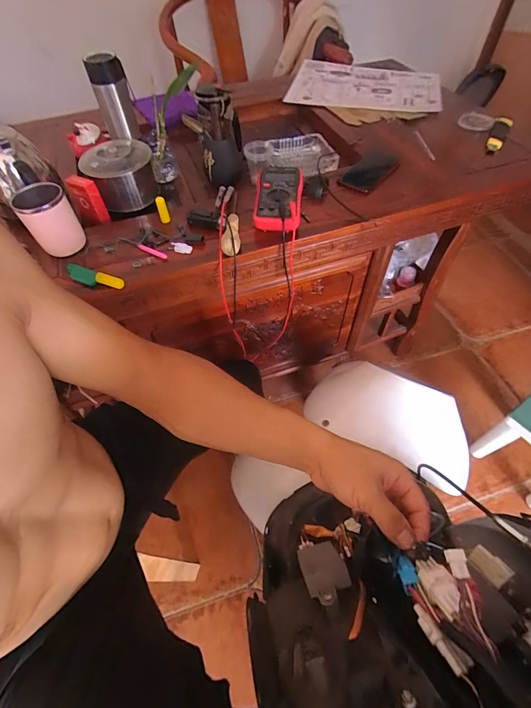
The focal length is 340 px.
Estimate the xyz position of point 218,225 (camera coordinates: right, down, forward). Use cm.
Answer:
(-8.8, -24.2, 63.8)

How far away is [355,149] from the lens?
2.660 feet

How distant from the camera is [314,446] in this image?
1.097 feet

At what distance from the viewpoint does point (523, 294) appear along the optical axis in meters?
1.426

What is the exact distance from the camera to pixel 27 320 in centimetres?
24.3

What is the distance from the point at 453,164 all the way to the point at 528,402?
62.6 centimetres

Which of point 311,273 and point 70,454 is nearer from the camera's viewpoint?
point 70,454

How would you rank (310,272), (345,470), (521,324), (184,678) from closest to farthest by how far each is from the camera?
(345,470) → (184,678) → (310,272) → (521,324)

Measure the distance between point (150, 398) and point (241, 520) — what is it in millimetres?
812

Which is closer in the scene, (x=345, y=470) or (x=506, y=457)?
(x=345, y=470)

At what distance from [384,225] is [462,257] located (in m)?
1.034

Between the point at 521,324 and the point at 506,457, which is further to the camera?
the point at 521,324

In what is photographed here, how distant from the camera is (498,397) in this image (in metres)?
1.204

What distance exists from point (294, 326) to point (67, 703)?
2.618 feet

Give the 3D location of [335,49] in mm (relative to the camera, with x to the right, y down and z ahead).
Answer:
(254, -1108, 1232)

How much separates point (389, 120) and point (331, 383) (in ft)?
2.334

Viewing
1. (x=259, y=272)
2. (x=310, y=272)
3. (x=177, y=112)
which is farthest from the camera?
(x=177, y=112)

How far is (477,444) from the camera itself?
41.16 inches

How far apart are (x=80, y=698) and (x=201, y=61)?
155.9 centimetres

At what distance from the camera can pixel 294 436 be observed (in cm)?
34.1

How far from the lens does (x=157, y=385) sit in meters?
0.355

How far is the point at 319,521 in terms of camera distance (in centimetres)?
49.4

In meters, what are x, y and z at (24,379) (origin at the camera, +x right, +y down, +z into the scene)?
(-0.169, 0.018, 0.237)
